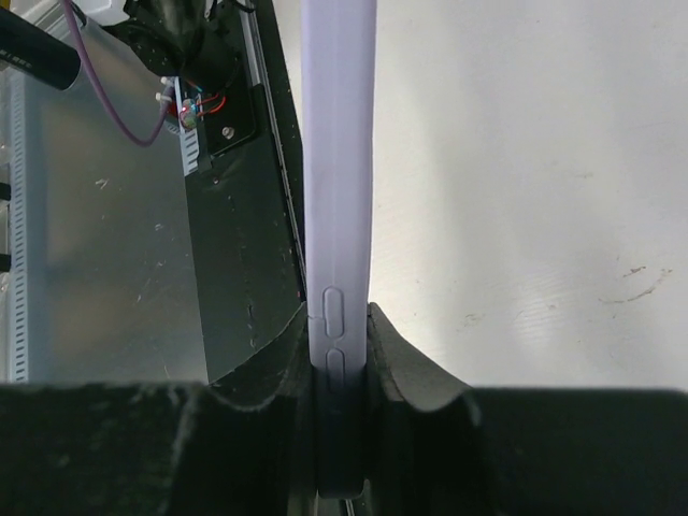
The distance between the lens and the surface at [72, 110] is 62.7 centimeters.
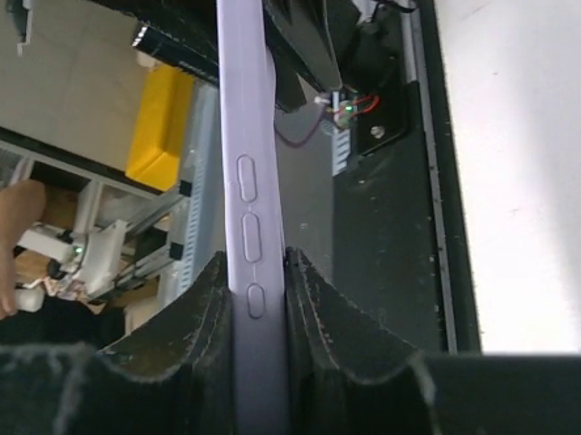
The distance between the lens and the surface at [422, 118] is 52.1 centimeters.
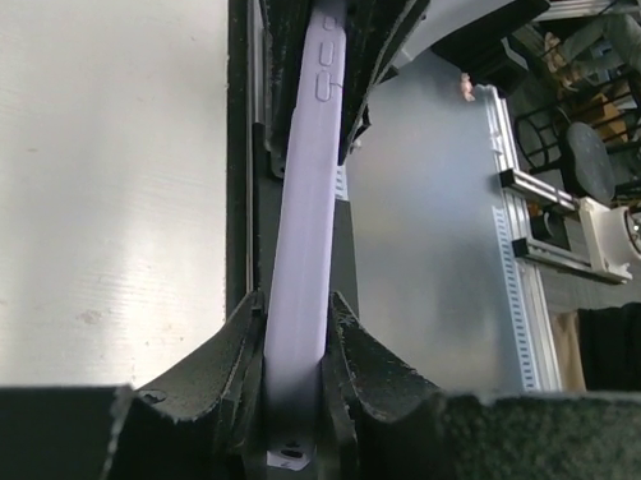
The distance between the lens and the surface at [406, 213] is 65.1 centimeters.
